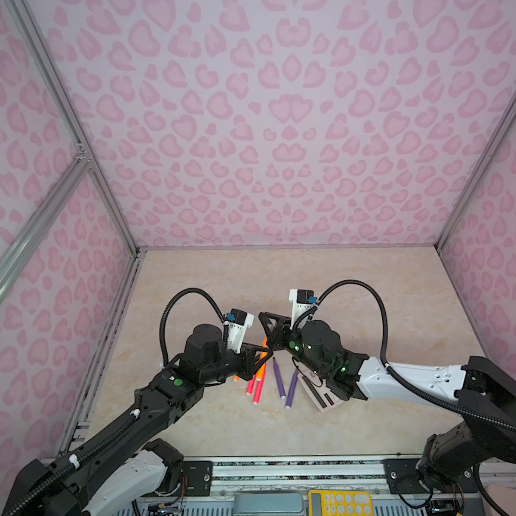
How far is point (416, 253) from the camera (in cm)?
122.3
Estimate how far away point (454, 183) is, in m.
1.058
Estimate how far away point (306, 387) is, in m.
0.849
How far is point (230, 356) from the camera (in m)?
0.686
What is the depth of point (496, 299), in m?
0.981
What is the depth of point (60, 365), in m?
0.867
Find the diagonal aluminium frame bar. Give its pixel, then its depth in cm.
(78, 165), 89.4 cm
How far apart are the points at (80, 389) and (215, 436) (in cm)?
43.9
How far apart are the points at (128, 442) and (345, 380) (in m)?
0.378
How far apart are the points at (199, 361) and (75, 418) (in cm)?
54.9
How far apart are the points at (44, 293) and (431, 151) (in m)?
1.144
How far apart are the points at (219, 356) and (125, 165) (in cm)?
69.9
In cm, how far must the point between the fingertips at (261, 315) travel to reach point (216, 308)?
13.5
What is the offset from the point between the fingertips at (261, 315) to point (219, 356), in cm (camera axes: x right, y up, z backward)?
-8.4, -7.2, 11.1
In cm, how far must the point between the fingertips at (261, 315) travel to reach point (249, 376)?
15.7
